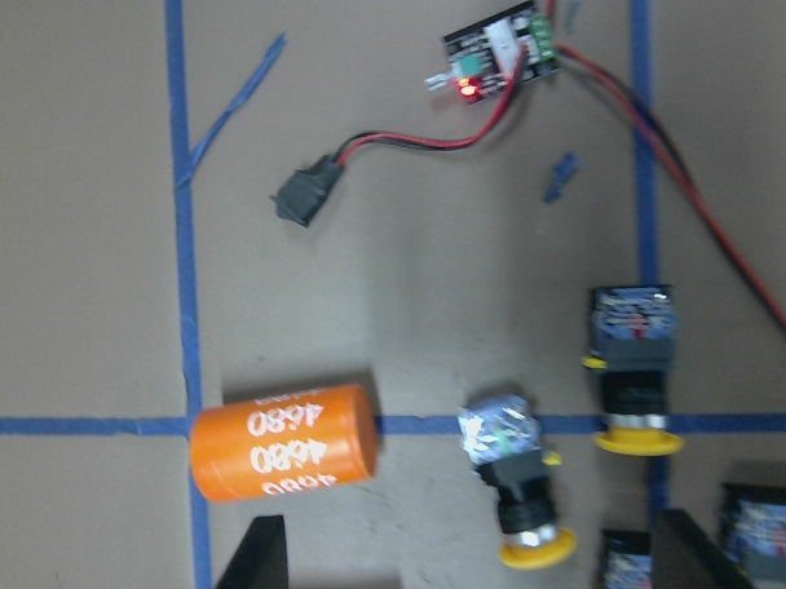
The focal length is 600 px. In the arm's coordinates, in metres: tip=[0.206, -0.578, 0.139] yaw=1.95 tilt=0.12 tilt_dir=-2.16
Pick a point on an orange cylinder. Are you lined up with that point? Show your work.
Orange cylinder: pixel (291, 443)
Going straight down, the gripper lands at: (464, 426)
Gap right in the image ≈ -0.079 m
Gap up in the image ≈ -0.003 m
Image right, in the arm's axes = (cos(yaw), sin(yaw)) = (cos(1.95), sin(1.95)) = (-0.370, 0.929)
Image up, in the arm's axes = (-sin(yaw), cos(yaw)) = (-0.929, -0.370)
Move = gap right * image right + gap up * image up = -0.079 * (-0.370, 0.929) + (-0.003) * (-0.929, -0.370) = (0.032, -0.072) m
New position = tip + move = (0.206, -0.578) + (0.032, -0.072) = (0.238, -0.650) m
Distance to move = sqrt(0.032^2 + (-0.072)^2) = 0.079 m
Lined up (within 0.02 m)? 0.079 >= 0.02, so no
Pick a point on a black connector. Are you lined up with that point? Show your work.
Black connector: pixel (308, 186)
Going straight down, the gripper lands at: (464, 426)
Gap right in the image ≈ -0.075 m
Gap up in the image ≈ 0.120 m
Image right, in the arm's axes = (cos(yaw), sin(yaw)) = (cos(1.95), sin(1.95)) = (-0.370, 0.929)
Image up, in the arm's axes = (-sin(yaw), cos(yaw)) = (-0.929, -0.370)
Move = gap right * image right + gap up * image up = -0.075 * (-0.370, 0.929) + 0.120 * (-0.929, -0.370) = (-0.084, -0.114) m
New position = tip + move = (0.206, -0.578) + (-0.084, -0.114) = (0.122, -0.692) m
Distance to move = sqrt((-0.084)^2 + (-0.114)^2) = 0.142 m
Lined up (within 0.02 m)? 0.142 >= 0.02, so no
